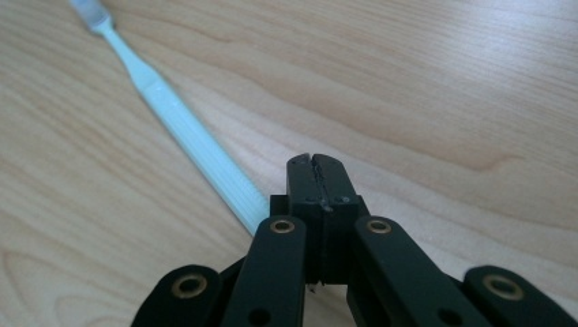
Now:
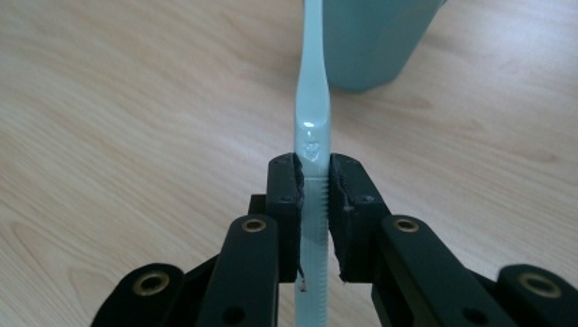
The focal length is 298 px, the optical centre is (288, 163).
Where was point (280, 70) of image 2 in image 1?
out of view
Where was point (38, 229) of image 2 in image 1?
out of view
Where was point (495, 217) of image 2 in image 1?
[378, 35]
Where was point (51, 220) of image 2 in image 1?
out of view
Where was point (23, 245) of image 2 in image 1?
out of view
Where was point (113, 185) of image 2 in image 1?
out of view
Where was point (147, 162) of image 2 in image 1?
out of view
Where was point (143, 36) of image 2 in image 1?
out of view
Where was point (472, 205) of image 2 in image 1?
[351, 26]
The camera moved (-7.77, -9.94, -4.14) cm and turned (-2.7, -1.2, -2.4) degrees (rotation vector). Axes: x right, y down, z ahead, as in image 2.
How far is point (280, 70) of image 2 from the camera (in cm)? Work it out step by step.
In image 1: out of view, so can't triangulate
Depth by eye ≈ 23.2 cm
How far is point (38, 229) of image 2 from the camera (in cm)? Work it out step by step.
In image 1: out of view, so can't triangulate
Depth by eye ≈ 20.1 cm
